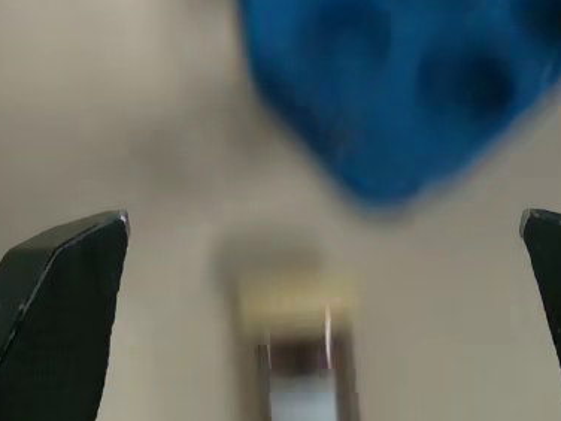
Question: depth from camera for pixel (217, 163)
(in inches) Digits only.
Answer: 7.7

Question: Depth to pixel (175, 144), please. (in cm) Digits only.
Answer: 19.6

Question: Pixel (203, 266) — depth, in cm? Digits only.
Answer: 18.6

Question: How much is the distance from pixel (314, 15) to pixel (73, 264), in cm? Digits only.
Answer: 12.0

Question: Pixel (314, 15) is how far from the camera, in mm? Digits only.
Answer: 172

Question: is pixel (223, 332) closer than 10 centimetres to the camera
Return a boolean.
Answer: false

